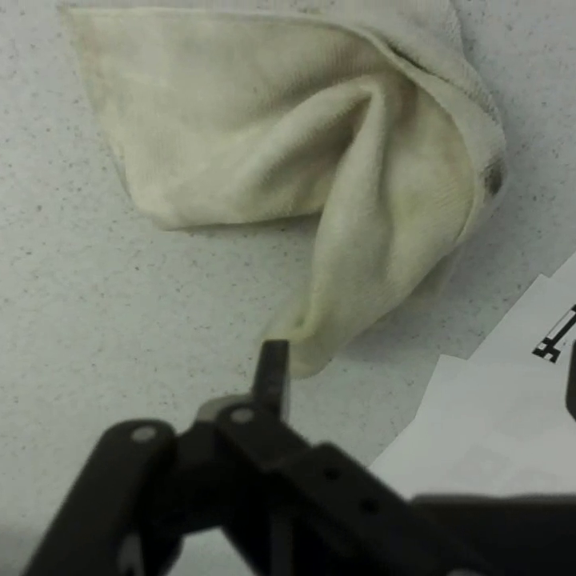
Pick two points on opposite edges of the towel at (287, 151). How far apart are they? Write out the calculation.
Physical size ≈ 17.0 cm
Edges: (141, 210), (478, 76)
Apparent size = sqrt((478 - 141)^2 + (210 - 76)^2) = 363 px
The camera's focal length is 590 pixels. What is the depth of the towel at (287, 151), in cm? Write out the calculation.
Depth = focal length * physical size / apparent size = 590 * 17.0 / 363 = 27.6 cm
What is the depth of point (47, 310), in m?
0.325
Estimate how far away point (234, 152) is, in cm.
27.7
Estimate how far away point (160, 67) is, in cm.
26.1
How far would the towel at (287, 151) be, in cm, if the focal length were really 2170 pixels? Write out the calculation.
Depth = focal length * physical size / apparent size = 2170 * 17.0 / 363 = 101.6 cm
